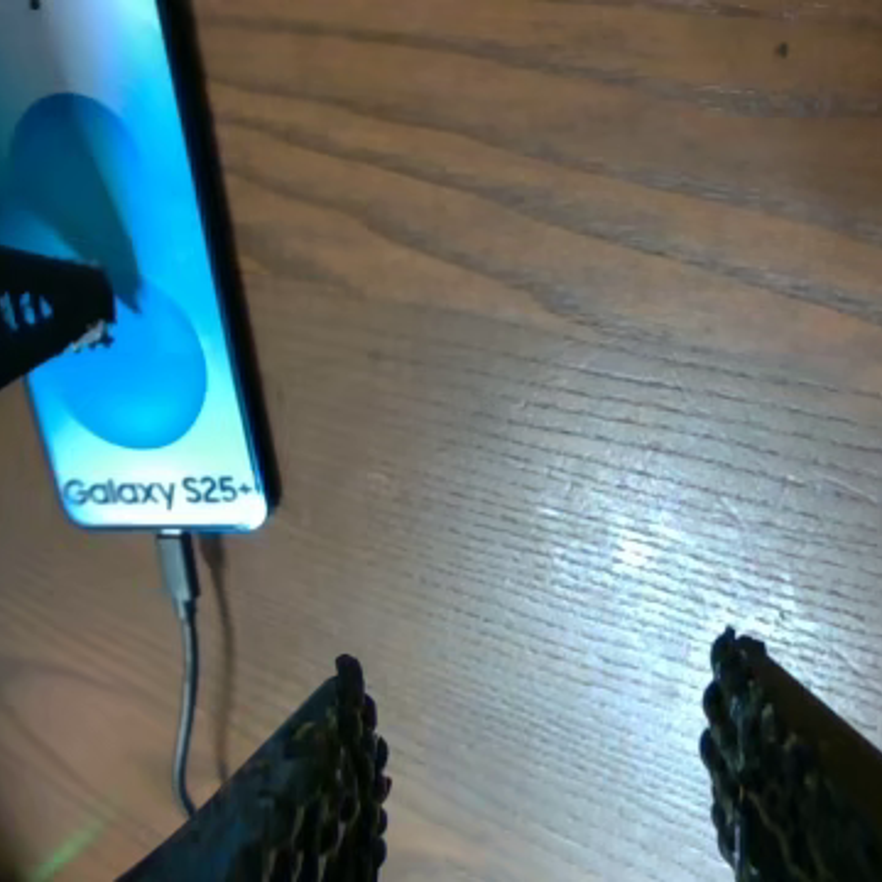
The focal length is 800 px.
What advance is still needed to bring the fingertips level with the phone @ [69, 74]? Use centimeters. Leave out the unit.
17.3

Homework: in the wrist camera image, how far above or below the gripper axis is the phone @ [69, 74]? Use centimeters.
7.2 up

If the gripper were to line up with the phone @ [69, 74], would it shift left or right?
left

